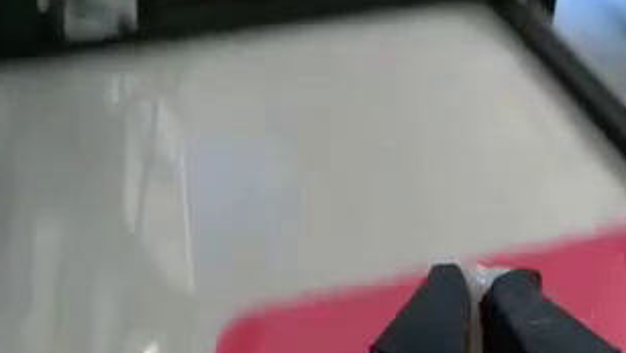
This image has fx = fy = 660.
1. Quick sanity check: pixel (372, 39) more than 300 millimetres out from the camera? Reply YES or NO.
YES
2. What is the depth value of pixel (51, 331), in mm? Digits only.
334
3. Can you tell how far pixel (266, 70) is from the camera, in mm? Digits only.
503
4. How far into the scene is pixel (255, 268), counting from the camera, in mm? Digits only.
352
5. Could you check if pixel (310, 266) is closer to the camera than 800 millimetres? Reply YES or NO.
YES
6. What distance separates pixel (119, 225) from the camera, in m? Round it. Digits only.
0.39
